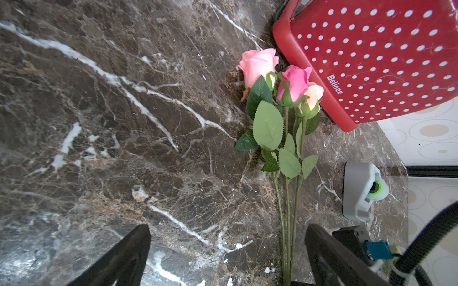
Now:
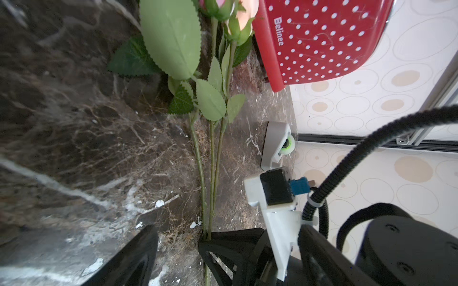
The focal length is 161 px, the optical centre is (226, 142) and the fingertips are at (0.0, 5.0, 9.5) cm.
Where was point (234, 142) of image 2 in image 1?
[302, 191]
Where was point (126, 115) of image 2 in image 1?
[216, 184]
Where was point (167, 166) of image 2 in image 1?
[242, 216]
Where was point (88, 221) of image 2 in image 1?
[198, 252]
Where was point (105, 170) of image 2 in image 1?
[206, 219]
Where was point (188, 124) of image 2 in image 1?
[256, 181]
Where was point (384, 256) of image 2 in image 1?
out of view
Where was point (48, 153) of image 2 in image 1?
[183, 210]
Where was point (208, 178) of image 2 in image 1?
[278, 226]
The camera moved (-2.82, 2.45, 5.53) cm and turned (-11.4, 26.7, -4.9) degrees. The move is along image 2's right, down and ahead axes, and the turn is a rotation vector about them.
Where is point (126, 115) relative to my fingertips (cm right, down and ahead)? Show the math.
Match in image 1: (216, 184)
Lens distortion: small, but non-square pixels can throw off triangulation
Estimated depth ≈ 12.6 cm
Right of the camera = (x - centre x) · depth / focal length = (126 - 226) · 12.6 / 161 = -7.8 cm
Down from the camera = (y - centre y) · depth / focal length = (115 - 142) · 12.6 / 161 = -2.1 cm
From the fingertips = (right, down, depth) - fingertips = (-7.8, -2.1, 12.6) - (0.0, 5.0, 9.5) = (-7.8, -7.1, 3.1) cm
Between the fingers? no
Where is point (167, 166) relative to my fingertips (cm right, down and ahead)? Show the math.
Match in image 1: (242, 216)
Lens distortion: small, but non-square pixels can throw off triangulation
Estimated depth ≈ 16.2 cm
Right of the camera ≈ -6.0 cm
Down from the camera ≈ 2.2 cm
From the fingertips = (right, down, depth) - fingertips = (-6.0, 2.2, 16.2) - (0.0, 5.0, 9.5) = (-6.0, -2.8, 6.7) cm
Between the fingers? no
